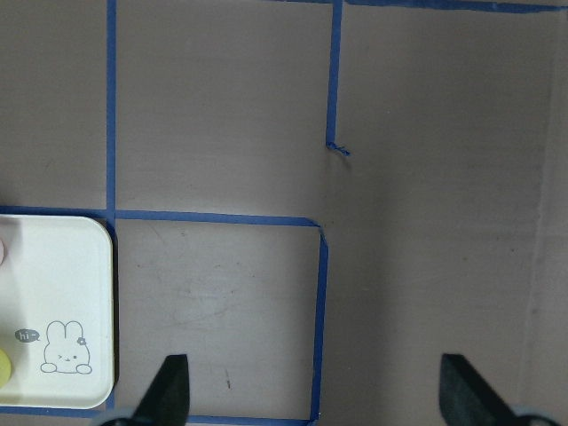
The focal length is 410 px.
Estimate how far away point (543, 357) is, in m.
0.479
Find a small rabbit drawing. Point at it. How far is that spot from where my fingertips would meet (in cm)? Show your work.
Where the fingertips would meet: pixel (318, 362), depth ≈ 16.0 cm
Small rabbit drawing: pixel (66, 352), depth ≈ 47.6 cm
Forward = object depth − fingertip depth = 47.6 − 16.0 = 31.6 cm
Right of the fingertips ≈ -26.7 cm
Down from the fingertips ≈ 10.3 cm
Total distance = √(forward² + right² + down²) = √(31.6² + (-26.7)² + 10.3²) = 42.6 cm
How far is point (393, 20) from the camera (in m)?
0.440
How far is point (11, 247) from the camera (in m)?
0.463
